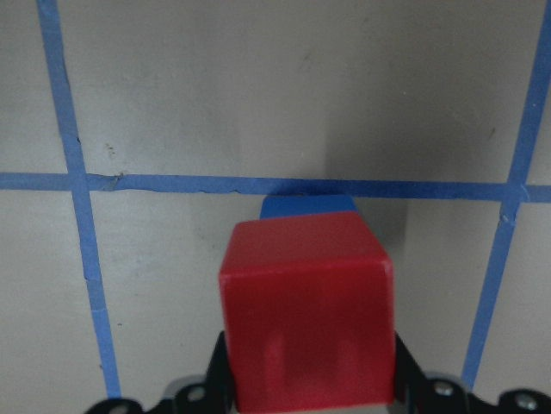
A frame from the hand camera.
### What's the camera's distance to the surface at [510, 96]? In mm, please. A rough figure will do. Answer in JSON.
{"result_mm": 197}

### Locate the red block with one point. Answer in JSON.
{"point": [306, 310]}

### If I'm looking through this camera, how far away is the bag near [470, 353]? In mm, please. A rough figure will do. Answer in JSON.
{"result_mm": null}

